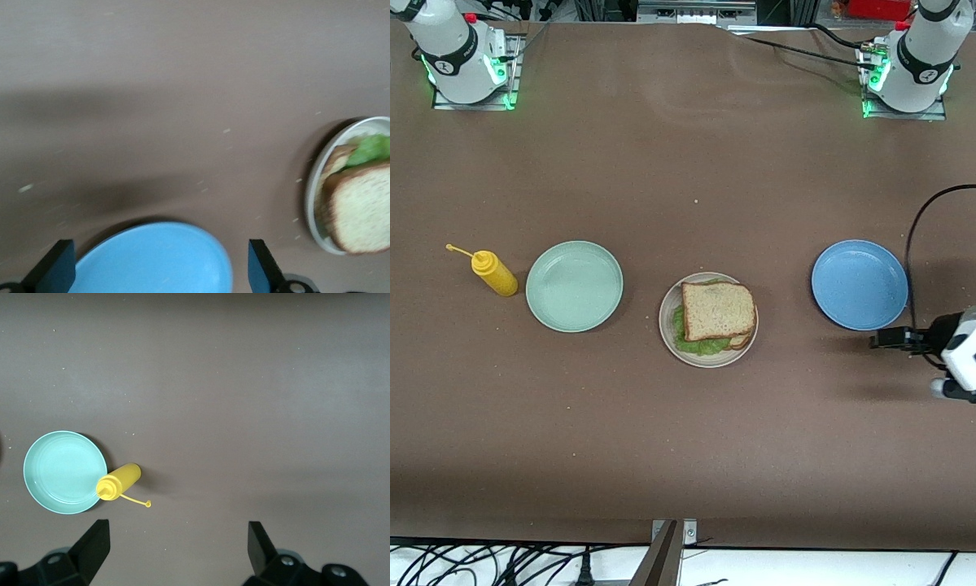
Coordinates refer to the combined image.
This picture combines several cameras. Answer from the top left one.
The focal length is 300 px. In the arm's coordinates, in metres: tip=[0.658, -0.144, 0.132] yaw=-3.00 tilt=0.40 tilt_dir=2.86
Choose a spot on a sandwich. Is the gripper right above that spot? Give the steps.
Sandwich: pixel (376, 203)
Where the gripper would land: (119, 164)
Offset right in the picture ≈ 0.300 m
Offset up in the picture ≈ -0.077 m
Picture right, in the arm's axes = (cos(yaw), sin(yaw)) = (cos(-3.00), sin(-3.00)) = (-0.990, -0.141)
Picture up, in the arm's axes = (-sin(yaw), cos(yaw)) = (0.141, -0.990)
Move = offset right * picture right + offset up * picture up = 0.300 * (-0.990, -0.141) + (-0.077) * (0.141, -0.990) = (-0.308, 0.034) m
Goal = tip + move = (0.658, -0.144) + (-0.308, 0.034) = (0.350, -0.110) m
Length of the move = sqrt((-0.308)^2 + 0.034^2) = 0.310 m
Lined up (within 0.02 m)? 0.310 >= 0.02, so no
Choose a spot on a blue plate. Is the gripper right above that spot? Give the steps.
Blue plate: pixel (156, 272)
Where the gripper would land: (119, 164)
Offset right in the picture ≈ 0.029 m
Offset up in the picture ≈ -0.128 m
Picture right, in the arm's axes = (cos(yaw), sin(yaw)) = (cos(-3.00), sin(-3.00)) = (-0.990, -0.141)
Picture up, in the arm's axes = (-sin(yaw), cos(yaw)) = (0.141, -0.990)
Move = offset right * picture right + offset up * picture up = 0.029 * (-0.990, -0.141) + (-0.128) * (0.141, -0.990) = (-0.047, 0.123) m
Goal = tip + move = (0.658, -0.144) + (-0.047, 0.123) = (0.611, -0.021) m
Length of the move = sqrt((-0.047)^2 + 0.123^2) = 0.132 m
Lined up (within 0.02 m)? 0.132 >= 0.02, so no
